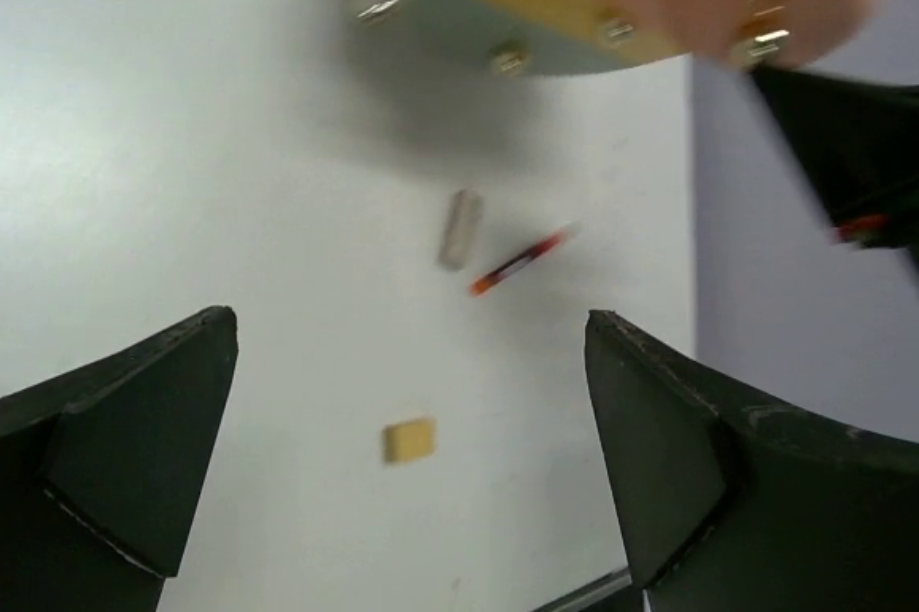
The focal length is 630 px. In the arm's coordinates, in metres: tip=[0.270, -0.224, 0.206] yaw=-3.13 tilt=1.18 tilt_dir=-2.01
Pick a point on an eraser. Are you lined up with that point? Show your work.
Eraser: pixel (407, 441)
Spot straight below the gripper: (109, 316)
Gap right in the picture ≈ 0.176 m
Gap up in the picture ≈ -0.078 m
Picture right, in the arm's axes = (cos(yaw), sin(yaw)) = (cos(-3.13), sin(-3.13)) = (-1.000, -0.012)
Picture up, in the arm's axes = (-sin(yaw), cos(yaw)) = (0.012, -1.000)
Move = gap right × picture right + gap up × picture up = 0.176 × (-1.000, -0.012) + (-0.078) × (0.012, -1.000) = (-0.177, 0.076) m
Goal = tip + move = (0.270, -0.224) + (-0.177, 0.076) = (0.093, -0.148) m
Length of the move = √((-0.177)² + 0.076²) = 0.193 m
Lined up (within 0.02 m)? 0.193 ≥ 0.02, so no
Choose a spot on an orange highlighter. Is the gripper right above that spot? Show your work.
Orange highlighter: pixel (560, 237)
Spot straight below the gripper: (109, 316)
Gap right in the picture ≈ 0.359 m
Gap up in the picture ≈ 0.068 m
Picture right, in the arm's axes = (cos(yaw), sin(yaw)) = (cos(-3.13), sin(-3.13)) = (-1.000, -0.012)
Picture up, in the arm's axes = (-sin(yaw), cos(yaw)) = (0.012, -1.000)
Move = gap right × picture right + gap up × picture up = 0.359 × (-1.000, -0.012) + 0.068 × (0.012, -1.000) = (-0.358, -0.072) m
Goal = tip + move = (0.270, -0.224) + (-0.358, -0.072) = (-0.088, -0.296) m
Length of the move = √((-0.358)² + (-0.072)²) = 0.365 m
Lined up (within 0.02 m)? 0.365 ≥ 0.02, so no
